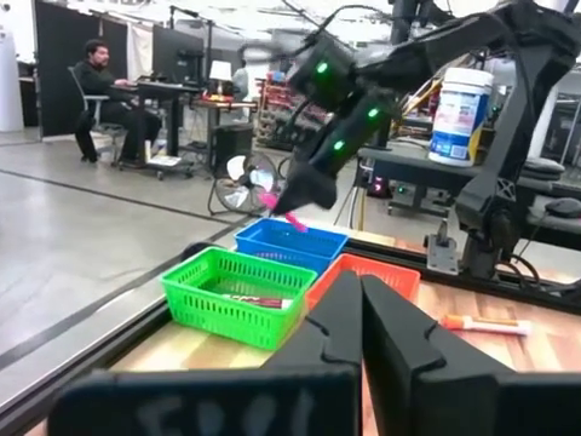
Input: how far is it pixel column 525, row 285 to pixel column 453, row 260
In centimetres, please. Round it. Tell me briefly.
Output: Measured in 3D, the distance from pixel column 525, row 285 to pixel column 453, row 260 is 12 cm.
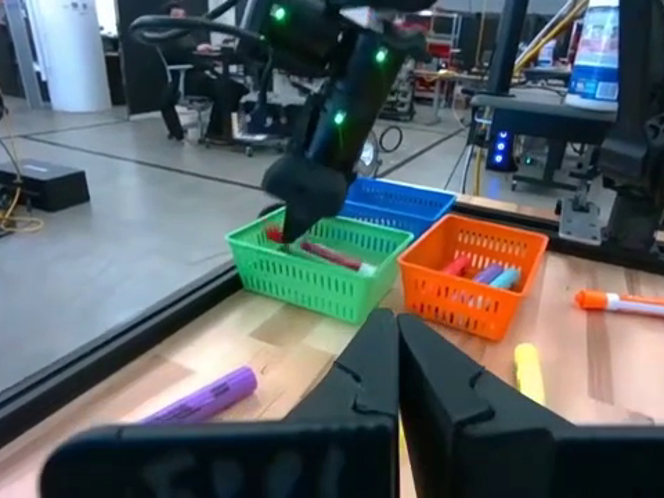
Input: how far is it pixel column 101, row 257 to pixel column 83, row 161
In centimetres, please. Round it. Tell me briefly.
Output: Measured in 3D, the distance from pixel column 101, row 257 to pixel column 83, row 161 is 184 cm.
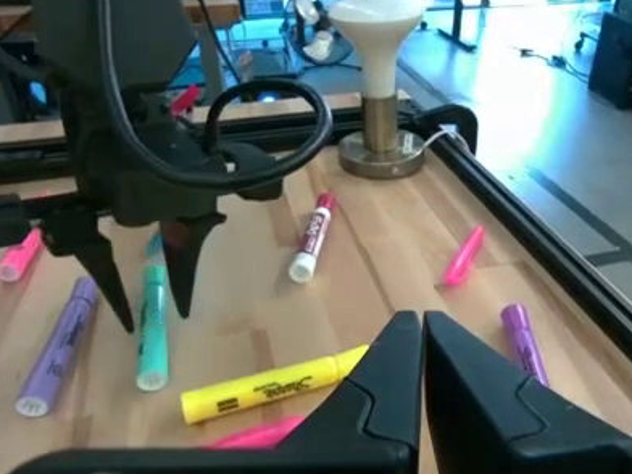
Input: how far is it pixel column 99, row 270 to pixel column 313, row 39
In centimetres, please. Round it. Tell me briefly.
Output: Measured in 3D, the distance from pixel column 99, row 270 to pixel column 313, row 39 is 351 cm.
